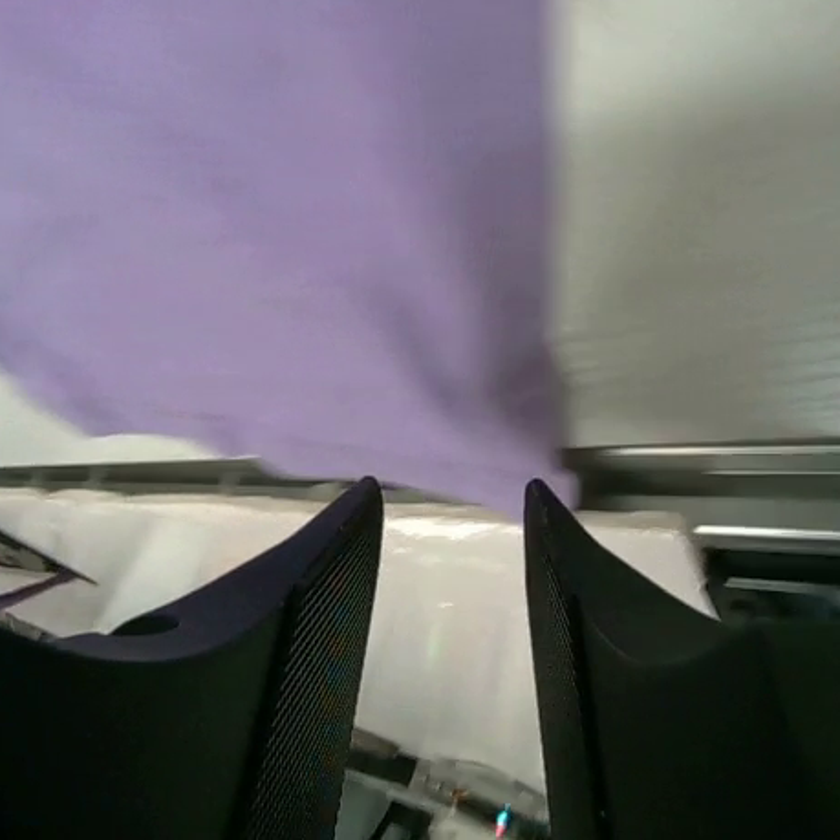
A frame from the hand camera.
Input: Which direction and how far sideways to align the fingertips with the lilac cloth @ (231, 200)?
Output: 49 mm to the left
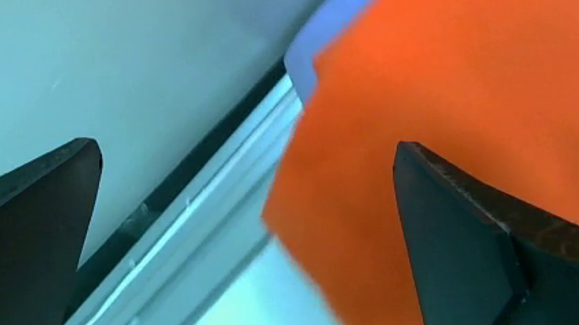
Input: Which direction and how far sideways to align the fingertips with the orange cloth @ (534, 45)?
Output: 111 mm to the right
